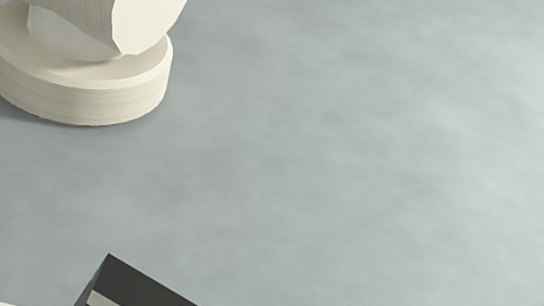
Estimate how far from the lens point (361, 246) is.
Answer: ~69.8 centimetres.
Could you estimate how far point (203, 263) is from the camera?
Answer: ~65.4 centimetres.
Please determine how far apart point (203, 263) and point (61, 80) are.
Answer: ~15.0 centimetres.
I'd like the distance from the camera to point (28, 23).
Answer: ~74.4 centimetres.
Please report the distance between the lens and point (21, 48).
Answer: ~72.6 centimetres.
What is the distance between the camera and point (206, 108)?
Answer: ~78.2 centimetres.
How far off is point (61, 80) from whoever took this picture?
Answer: ~71.1 centimetres.
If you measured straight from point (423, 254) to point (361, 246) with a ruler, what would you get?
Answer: ~3.9 centimetres.
